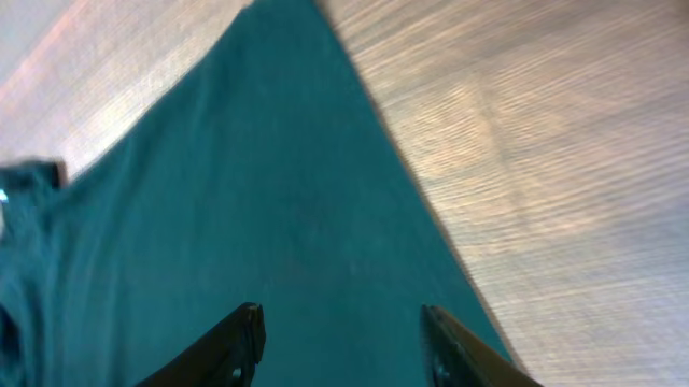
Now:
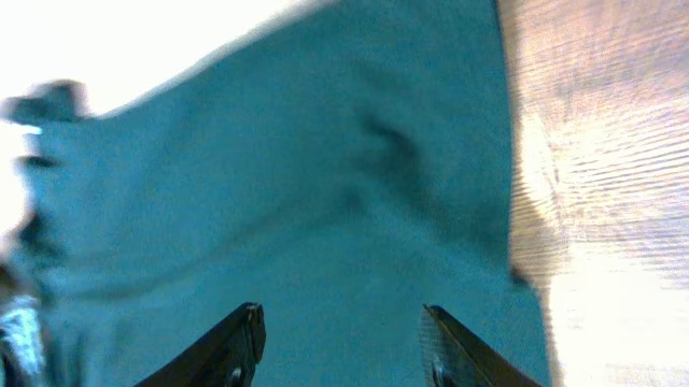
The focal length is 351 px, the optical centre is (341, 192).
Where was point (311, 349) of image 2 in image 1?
[312, 302]
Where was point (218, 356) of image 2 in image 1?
on the gripper
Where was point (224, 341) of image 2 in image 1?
on the gripper
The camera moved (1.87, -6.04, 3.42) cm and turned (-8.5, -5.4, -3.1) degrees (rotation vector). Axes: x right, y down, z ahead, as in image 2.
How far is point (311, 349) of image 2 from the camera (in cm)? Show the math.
In image 1: (312, 302)
Lens distortion: small
With the camera's turn undone = (312, 302) rotated by (8.5, 5.4, 3.1) degrees = (341, 246)
Parallax in y = 246 - 349 = -103 px
Pixels from centre = 246 - 192 = 54 px
Depth = (focal length * move down - pixels from centre * move ahead) / parallax = (351 * (-6.04) - 54 * 3.42) / (-103) = (-2120.04 - 184.68) / (-103) = -2304.72 / (-103) = 22.4 cm
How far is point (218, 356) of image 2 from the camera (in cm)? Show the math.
In image 1: it moves with the camera, so can't triangulate
Depth by eye ~ 6.5 cm
